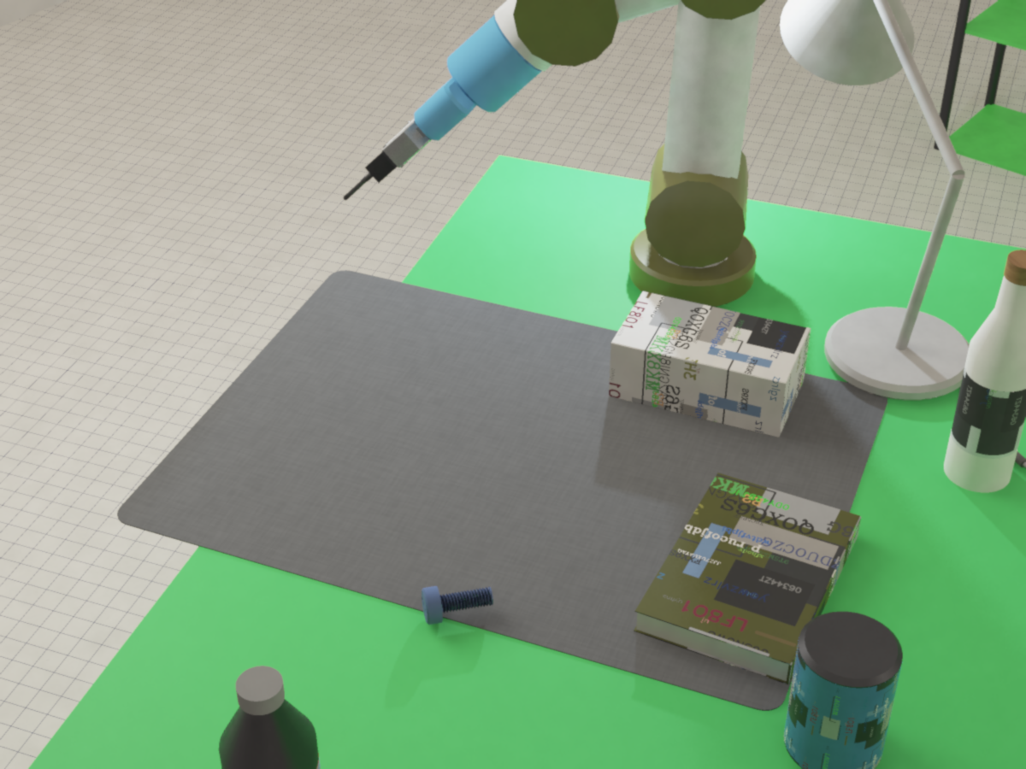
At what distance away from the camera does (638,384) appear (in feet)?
4.967

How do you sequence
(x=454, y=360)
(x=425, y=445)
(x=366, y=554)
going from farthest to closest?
(x=454, y=360), (x=425, y=445), (x=366, y=554)

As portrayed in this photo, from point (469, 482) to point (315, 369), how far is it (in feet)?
0.769

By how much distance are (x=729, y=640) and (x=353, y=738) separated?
0.304m

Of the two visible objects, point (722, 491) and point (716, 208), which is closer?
point (722, 491)

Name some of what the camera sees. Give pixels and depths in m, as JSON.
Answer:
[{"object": "book", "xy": [748, 576], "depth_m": 1.302}, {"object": "bottle", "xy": [993, 391], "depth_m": 1.358}]

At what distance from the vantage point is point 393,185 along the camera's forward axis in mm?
3115

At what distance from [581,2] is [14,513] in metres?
1.277

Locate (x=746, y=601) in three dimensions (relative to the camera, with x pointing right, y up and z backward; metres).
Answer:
(0.190, -0.176, -1.279)

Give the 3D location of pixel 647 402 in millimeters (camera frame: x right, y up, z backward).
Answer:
(130, -17, -1521)

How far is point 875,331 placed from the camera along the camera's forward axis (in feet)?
5.229

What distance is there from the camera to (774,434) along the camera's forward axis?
148.5 cm

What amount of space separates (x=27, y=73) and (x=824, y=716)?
2885 mm

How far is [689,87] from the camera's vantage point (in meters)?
1.541

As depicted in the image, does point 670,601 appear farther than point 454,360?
No

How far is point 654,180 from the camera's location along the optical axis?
1.632m

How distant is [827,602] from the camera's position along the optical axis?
1312 mm

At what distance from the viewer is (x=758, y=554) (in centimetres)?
132.4
